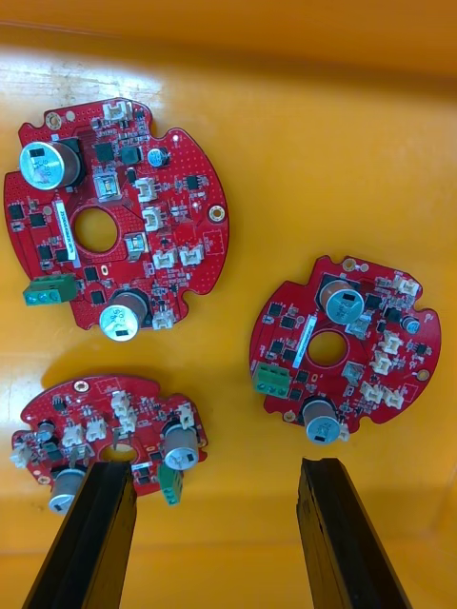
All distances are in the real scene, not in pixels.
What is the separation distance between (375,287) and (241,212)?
71mm

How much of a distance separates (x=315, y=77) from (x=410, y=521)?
0.27 m

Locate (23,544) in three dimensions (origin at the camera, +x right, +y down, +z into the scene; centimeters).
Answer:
(-11.6, 14.8, 21.9)

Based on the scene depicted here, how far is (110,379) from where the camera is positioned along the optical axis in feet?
0.55

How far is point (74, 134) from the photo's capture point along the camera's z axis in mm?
139

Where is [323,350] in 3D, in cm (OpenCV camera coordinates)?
(5.1, 2.8, 18.6)

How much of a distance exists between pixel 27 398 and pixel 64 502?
54 millimetres

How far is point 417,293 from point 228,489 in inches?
5.98

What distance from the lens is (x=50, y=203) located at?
0.15m

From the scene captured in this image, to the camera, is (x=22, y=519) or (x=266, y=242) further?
(x=22, y=519)

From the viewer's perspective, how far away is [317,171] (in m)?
0.16

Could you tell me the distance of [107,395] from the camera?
17.2cm

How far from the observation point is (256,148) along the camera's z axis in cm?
15.4

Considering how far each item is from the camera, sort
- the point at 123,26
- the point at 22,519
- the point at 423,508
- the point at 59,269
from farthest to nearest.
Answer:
the point at 423,508, the point at 22,519, the point at 59,269, the point at 123,26

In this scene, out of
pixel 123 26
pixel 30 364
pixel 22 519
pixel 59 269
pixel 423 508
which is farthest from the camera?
pixel 423 508

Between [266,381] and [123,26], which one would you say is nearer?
[123,26]

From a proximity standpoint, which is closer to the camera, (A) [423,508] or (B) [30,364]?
(B) [30,364]

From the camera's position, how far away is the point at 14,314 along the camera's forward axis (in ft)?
0.56

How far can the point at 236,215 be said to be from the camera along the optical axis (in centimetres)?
16.3

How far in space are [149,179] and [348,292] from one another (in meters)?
0.09

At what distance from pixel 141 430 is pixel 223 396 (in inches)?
1.75

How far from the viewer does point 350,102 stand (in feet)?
0.50

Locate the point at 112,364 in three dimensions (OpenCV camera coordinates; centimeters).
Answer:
(-5.2, 3.4, 18.3)
